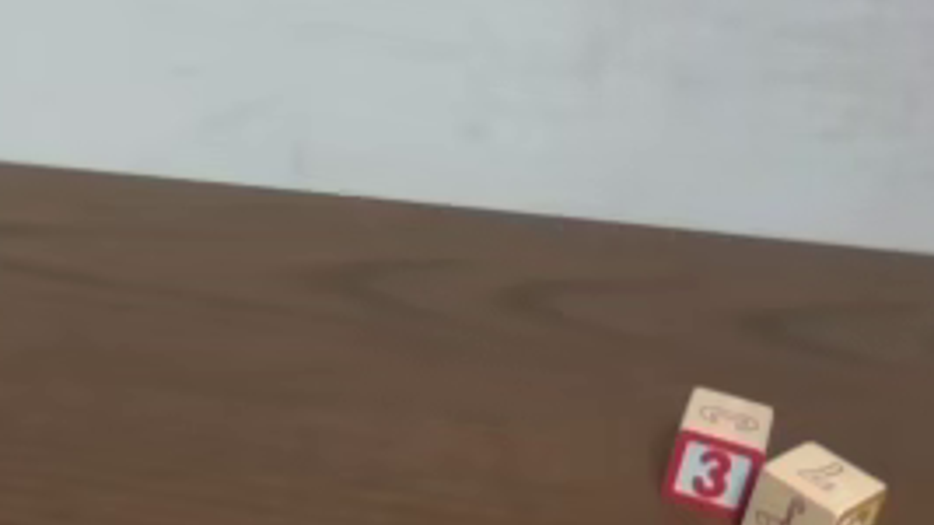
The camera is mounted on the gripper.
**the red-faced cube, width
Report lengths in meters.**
0.029 m.

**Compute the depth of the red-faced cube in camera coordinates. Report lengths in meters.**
0.395 m.

